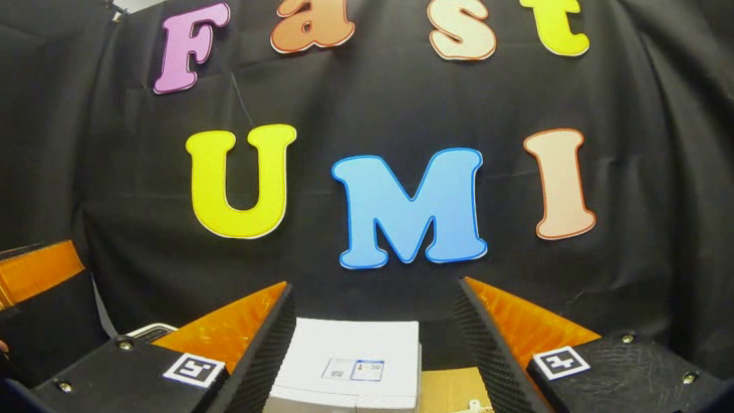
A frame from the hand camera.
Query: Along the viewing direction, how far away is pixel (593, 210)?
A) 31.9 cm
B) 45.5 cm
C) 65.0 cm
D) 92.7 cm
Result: C
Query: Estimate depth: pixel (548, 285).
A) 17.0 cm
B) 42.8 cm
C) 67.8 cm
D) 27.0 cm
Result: C
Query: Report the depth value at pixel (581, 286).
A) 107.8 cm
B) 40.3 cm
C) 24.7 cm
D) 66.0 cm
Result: D
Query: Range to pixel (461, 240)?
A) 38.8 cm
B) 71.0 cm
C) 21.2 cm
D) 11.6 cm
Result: B
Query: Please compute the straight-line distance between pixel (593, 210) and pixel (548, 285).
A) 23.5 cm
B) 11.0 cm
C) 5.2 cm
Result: A
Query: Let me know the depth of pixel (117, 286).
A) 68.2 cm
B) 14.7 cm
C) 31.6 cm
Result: A
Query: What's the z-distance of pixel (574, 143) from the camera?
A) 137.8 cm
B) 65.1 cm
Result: B
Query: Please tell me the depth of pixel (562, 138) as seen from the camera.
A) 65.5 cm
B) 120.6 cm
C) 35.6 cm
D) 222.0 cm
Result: A
